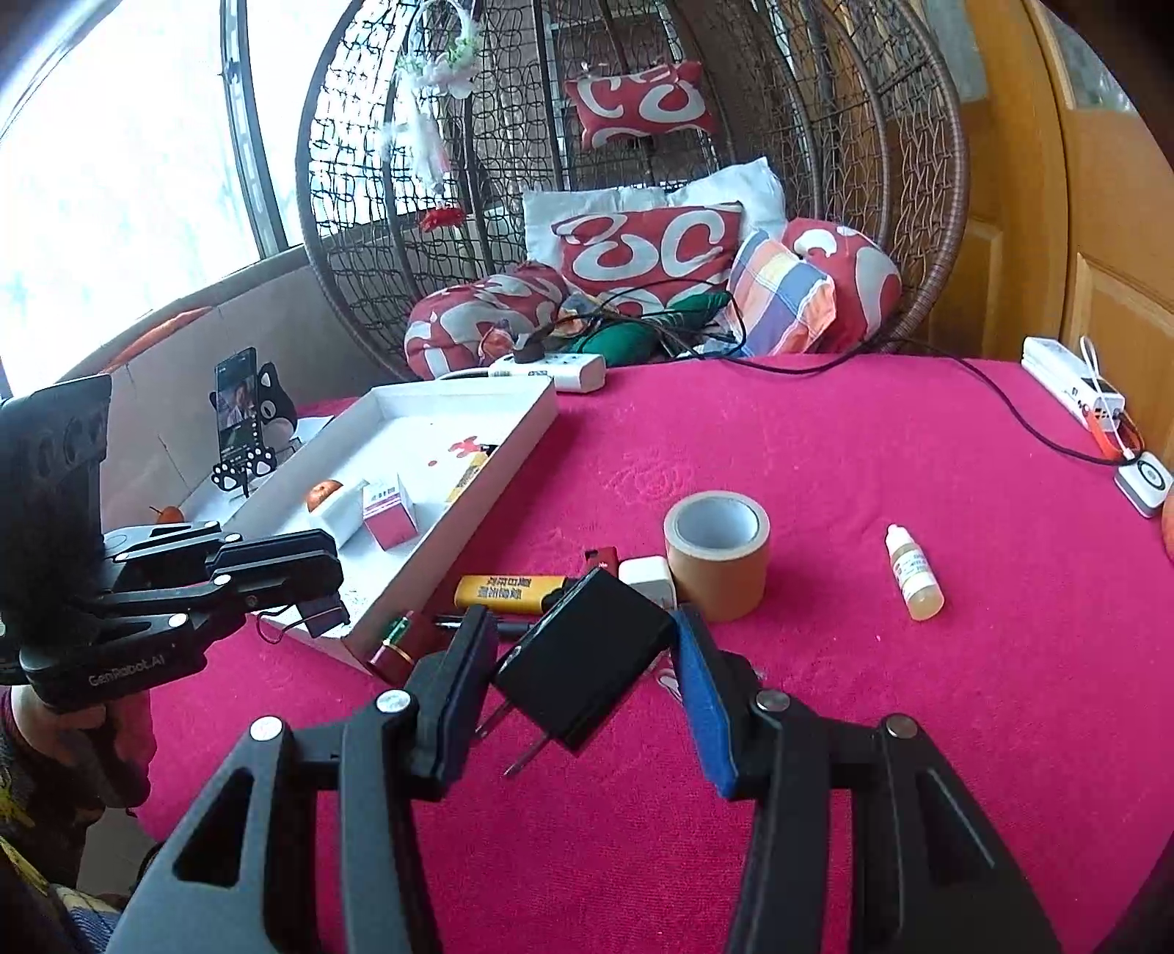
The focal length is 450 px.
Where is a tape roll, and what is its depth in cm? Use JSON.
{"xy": [715, 531], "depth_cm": 22.5}
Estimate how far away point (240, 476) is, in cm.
44.2
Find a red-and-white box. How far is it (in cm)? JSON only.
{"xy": [389, 514], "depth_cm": 30.7}
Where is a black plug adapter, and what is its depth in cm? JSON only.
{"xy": [569, 674], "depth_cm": 10.2}
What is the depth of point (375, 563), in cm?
31.0
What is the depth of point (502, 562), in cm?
29.0
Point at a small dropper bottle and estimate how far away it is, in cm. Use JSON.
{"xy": [910, 568], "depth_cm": 18.7}
